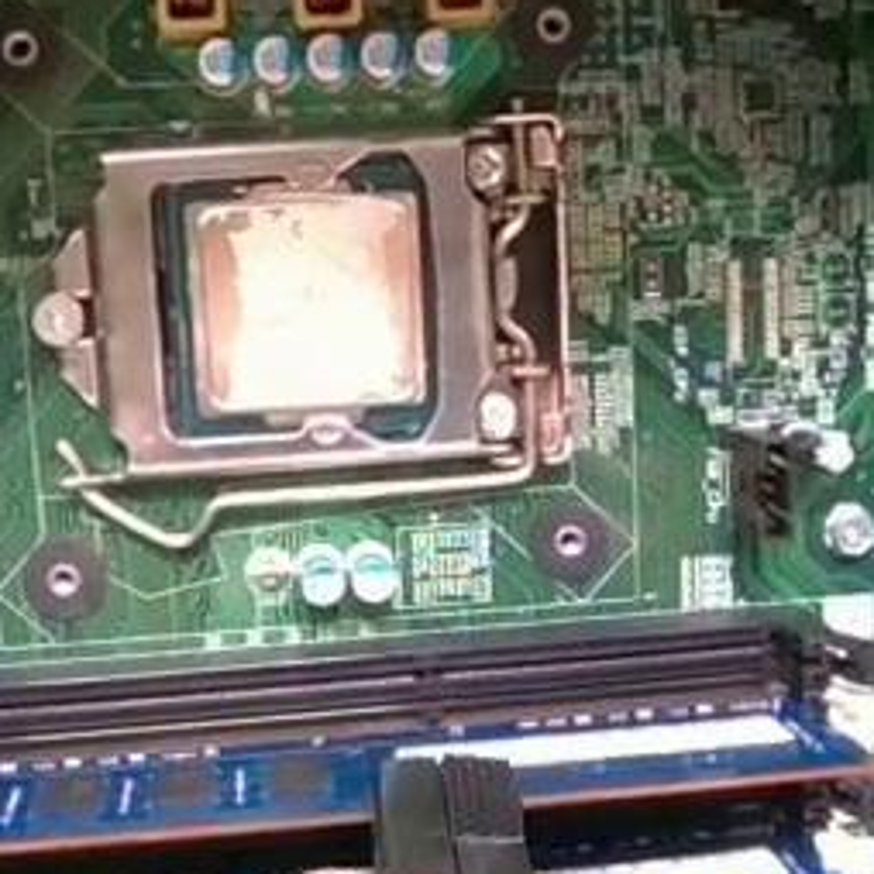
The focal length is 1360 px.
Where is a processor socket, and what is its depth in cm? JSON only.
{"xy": [335, 311], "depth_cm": 19.2}
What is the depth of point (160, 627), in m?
0.200
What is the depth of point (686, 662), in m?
0.202
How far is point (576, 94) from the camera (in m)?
0.195
